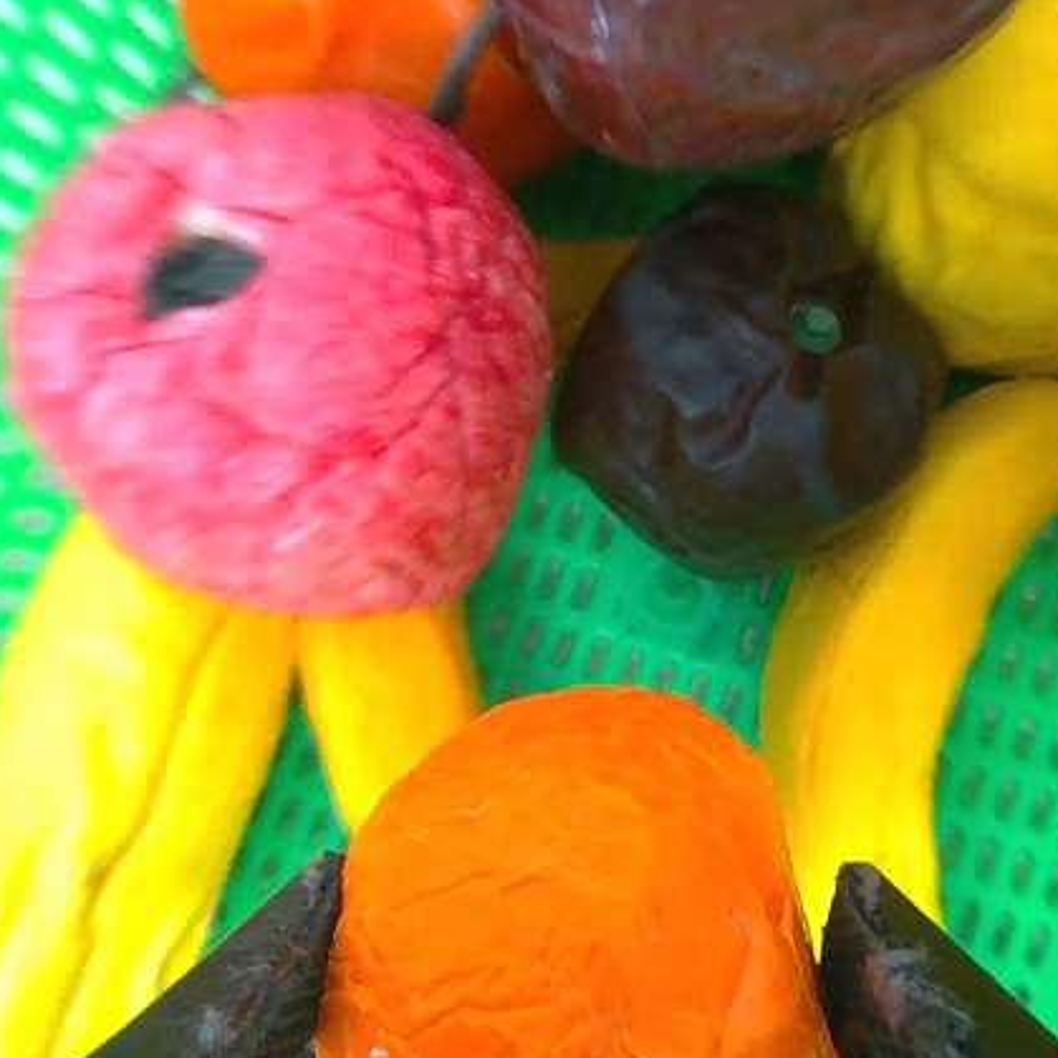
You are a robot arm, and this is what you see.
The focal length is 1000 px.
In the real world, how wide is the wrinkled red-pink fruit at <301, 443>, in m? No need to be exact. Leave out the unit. 0.06
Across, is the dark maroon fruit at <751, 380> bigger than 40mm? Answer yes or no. Yes.
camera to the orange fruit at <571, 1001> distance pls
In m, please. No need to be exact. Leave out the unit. 0.07
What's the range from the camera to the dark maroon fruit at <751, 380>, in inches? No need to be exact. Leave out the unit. 5
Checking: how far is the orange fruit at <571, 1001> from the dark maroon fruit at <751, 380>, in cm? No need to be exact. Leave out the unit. 9
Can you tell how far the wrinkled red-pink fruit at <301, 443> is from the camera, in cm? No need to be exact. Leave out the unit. 10
